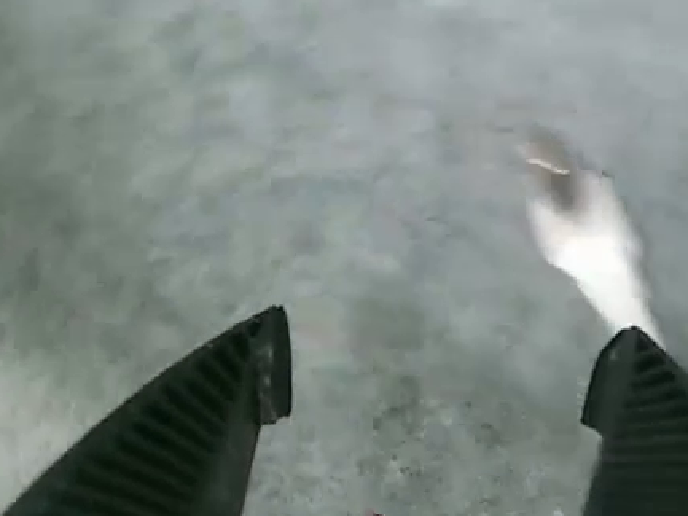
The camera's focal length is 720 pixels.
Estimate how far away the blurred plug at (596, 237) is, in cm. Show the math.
Physical size ≈ 1.9 cm
Edge pixels: (546, 262), (631, 221)
Apparent size = √((631 − 546)² + (262 − 221)²) = 94 px
Distance from the camera = focal length × physical size / apparent size = 720 × 1.9 / 94 = 14.6 cm
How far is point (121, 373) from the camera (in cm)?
17.9
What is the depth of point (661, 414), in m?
0.10
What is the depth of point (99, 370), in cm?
17.9
